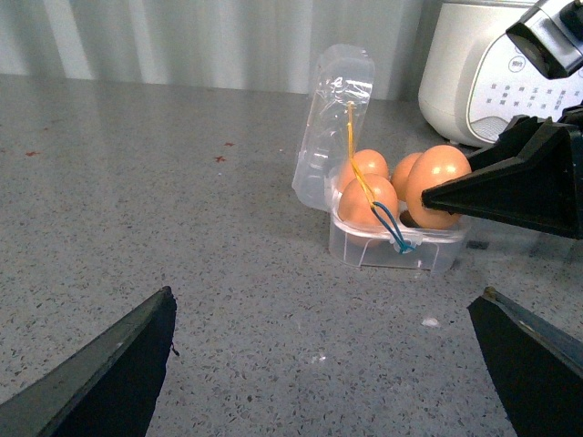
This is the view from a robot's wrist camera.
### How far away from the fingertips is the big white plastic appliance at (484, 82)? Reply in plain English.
The gap from the gripper tips to the big white plastic appliance at (484, 82) is around 42.2 centimetres.

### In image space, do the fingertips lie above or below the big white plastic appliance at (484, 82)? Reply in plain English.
In the image, the fingertips are below the big white plastic appliance at (484, 82).

